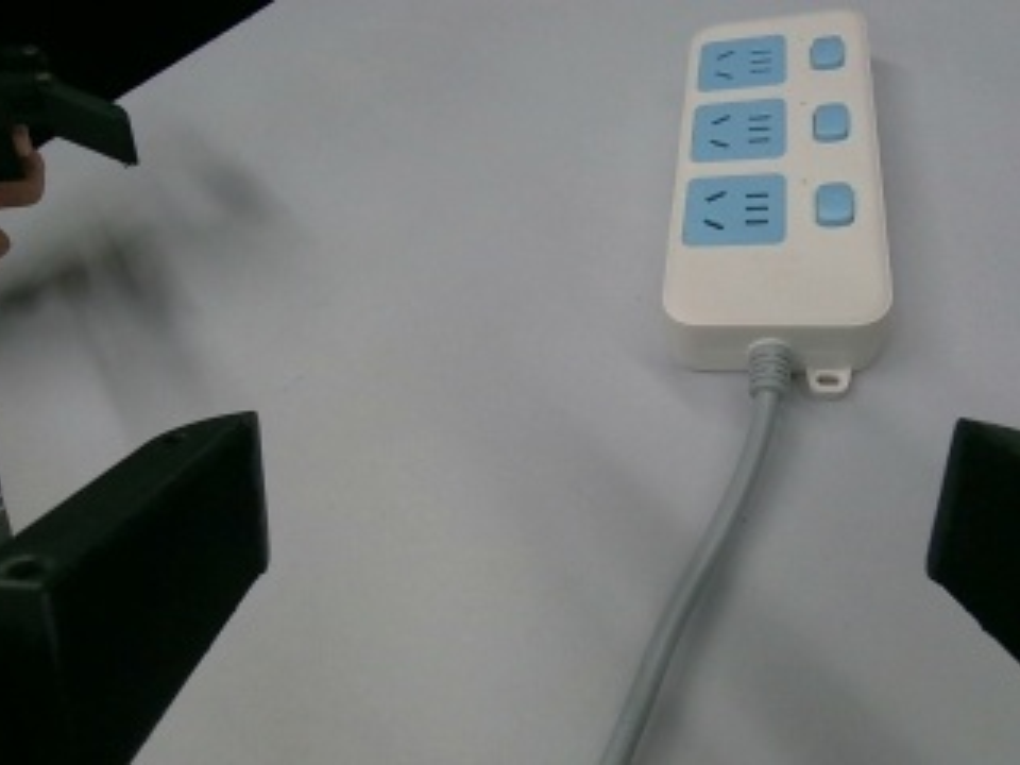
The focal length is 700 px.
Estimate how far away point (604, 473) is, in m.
0.23
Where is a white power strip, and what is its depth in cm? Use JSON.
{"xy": [776, 247], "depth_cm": 23.0}
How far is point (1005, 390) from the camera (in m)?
0.21
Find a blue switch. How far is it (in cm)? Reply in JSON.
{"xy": [833, 192], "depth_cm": 23.4}
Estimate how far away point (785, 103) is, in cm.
26.5
